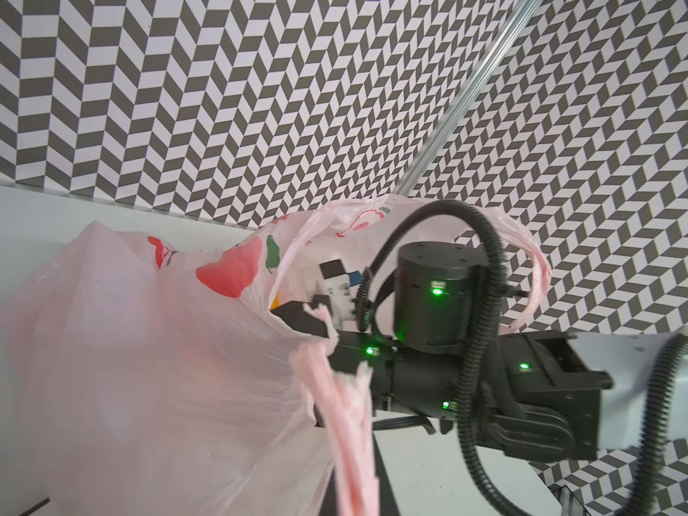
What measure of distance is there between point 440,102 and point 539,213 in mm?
328

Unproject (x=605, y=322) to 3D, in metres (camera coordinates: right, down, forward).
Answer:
(0.508, 0.117, 0.555)

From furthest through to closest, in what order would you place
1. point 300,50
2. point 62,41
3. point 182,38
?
point 300,50 > point 182,38 > point 62,41

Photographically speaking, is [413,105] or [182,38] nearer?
[182,38]

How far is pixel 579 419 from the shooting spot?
181mm

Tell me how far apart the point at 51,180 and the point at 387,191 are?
0.67 m

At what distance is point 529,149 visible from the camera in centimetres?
65.2

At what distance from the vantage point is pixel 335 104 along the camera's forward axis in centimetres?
55.9

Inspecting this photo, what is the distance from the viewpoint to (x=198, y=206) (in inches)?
20.69

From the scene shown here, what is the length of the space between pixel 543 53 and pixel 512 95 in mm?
85

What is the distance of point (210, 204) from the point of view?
537 mm

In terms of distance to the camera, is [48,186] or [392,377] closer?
[392,377]

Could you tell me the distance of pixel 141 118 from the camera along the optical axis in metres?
0.41

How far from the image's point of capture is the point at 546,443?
0.18 m

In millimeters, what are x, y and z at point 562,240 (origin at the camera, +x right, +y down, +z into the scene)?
(455, -34, 605)

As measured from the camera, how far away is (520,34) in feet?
2.20

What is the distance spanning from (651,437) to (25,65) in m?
0.62

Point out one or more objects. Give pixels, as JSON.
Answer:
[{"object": "yellow fruit", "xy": [275, 302]}, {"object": "pink bag", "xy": [139, 357]}]
